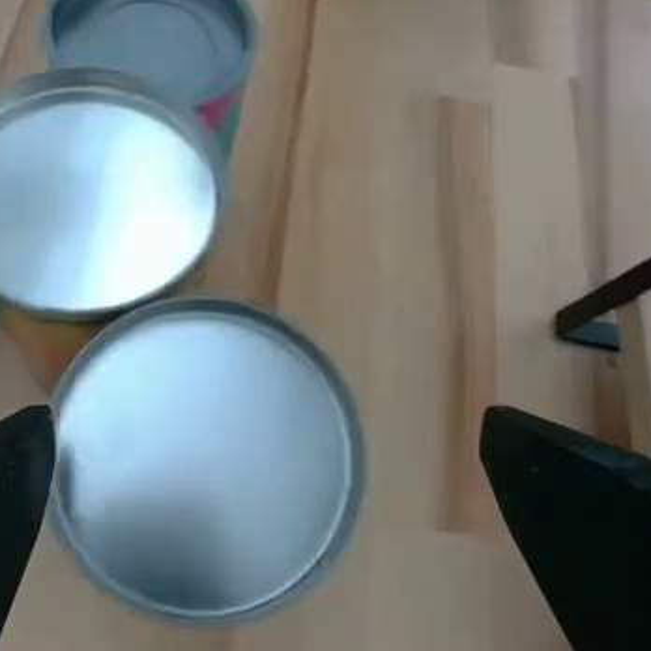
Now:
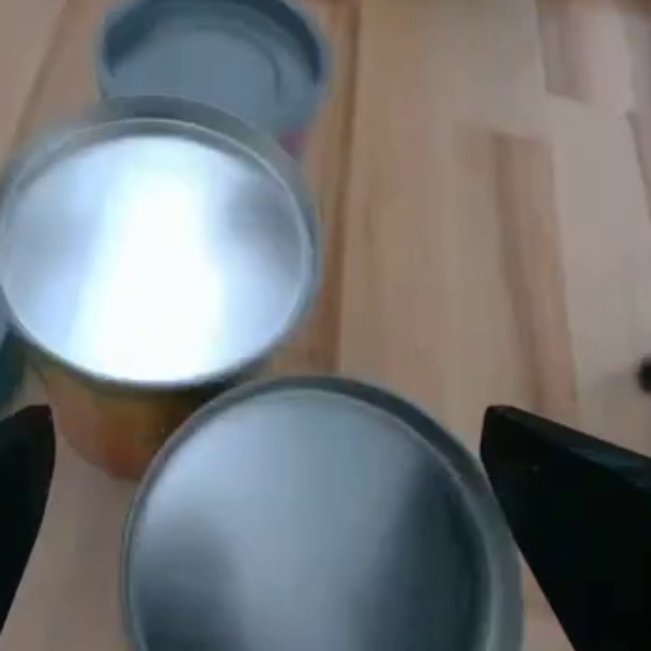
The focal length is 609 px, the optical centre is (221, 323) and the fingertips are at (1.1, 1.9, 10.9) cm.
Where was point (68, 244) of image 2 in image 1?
[10, 199]
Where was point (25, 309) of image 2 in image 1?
out of view
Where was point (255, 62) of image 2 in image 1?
[193, 31]
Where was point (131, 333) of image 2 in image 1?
[64, 273]
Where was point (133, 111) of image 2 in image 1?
[67, 81]
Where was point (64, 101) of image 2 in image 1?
[26, 68]
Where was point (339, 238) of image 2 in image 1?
[286, 194]
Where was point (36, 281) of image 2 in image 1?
out of view
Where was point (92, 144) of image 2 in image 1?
[33, 110]
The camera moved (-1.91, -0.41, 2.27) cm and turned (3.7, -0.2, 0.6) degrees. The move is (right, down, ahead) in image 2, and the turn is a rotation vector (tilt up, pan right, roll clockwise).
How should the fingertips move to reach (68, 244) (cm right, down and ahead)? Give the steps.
Match in image 1: (10, 199)
Lens distortion: small
With the camera's turn undone = (10, 199) rotated by (-3.7, 0.2, -0.6) degrees = (14, 242)
Disparity in x = 14 - 68 = -54 px
Pixels from centre = 14 - 221 = -207 px
Depth = (focal length · move right - pixels from centre · move ahead) / disparity = (609 · (-1.91) - (-207) · 2.27) / (-54) = (-1163.19 - (-469.89)) / (-54) = -693.3 / (-54) = 12.8 cm
Right of the camera = (x - centre x) · depth / focal length = (68 - 221) · 12.8 / 609 = -3.2 cm
Down from the camera = (y - centre y) · depth / focal length = (244 - 323) · 12.8 / 609 = -1.7 cm
From the fingertips = (right, down, depth) - fingertips = (-3.2, -1.7, 12.8) - (1.1, 1.9, 10.9) = (-4.3, -3.6, 1.9) cm
Is that point where the fingertips would close? no
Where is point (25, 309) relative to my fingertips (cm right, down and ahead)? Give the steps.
Match in image 1: out of view, so can't triangulate
Estimated depth ≈ 11.3 cm
Right of the camera = (x - centre x) · depth / focal length = (25 - 221) · 11.3 / 609 = -3.6 cm
Down from the camera = (y - centre y) · depth / focal length = (309 - 323) · 11.3 / 609 = -0.3 cm
From the fingertips = (right, down, depth) - fingertips = (-3.6, -0.3, 11.3) - (1.1, 1.9, 10.9) = (-4.7, -2.2, 0.4) cm
Is that point where the fingertips would close? no
